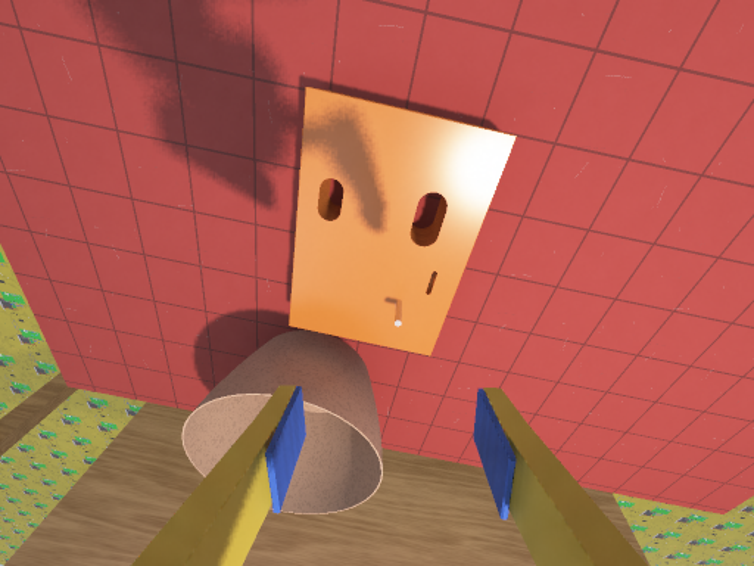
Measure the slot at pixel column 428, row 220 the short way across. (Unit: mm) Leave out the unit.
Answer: 22
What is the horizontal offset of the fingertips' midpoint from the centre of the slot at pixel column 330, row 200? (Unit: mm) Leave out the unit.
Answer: 62
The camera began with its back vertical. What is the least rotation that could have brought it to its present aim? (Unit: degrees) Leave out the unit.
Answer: 60
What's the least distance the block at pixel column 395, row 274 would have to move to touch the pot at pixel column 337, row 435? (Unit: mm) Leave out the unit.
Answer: 23
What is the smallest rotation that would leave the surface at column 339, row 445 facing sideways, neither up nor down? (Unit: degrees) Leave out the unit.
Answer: 15
